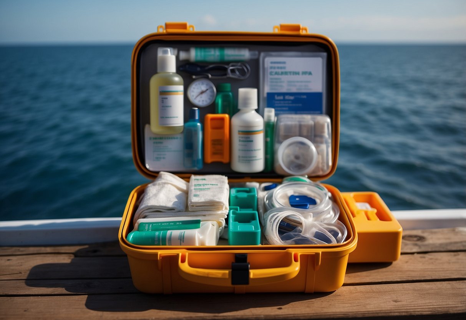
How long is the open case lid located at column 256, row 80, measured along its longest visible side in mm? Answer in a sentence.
The true length of the open case lid located at column 256, row 80, not its pixel size, is 366 mm.

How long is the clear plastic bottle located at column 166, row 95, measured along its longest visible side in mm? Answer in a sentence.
The true length of the clear plastic bottle located at column 166, row 95, not its pixel size, is 146 mm.

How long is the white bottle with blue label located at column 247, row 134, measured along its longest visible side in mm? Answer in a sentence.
The true length of the white bottle with blue label located at column 247, row 134, not its pixel size, is 146 mm.

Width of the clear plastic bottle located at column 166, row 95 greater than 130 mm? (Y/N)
N

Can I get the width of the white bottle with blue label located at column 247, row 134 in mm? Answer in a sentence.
The true width of the white bottle with blue label located at column 247, row 134 is 54 mm.

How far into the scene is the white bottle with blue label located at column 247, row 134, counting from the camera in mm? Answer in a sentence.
Looking through the camera, the white bottle with blue label located at column 247, row 134 is about 1066 mm away.

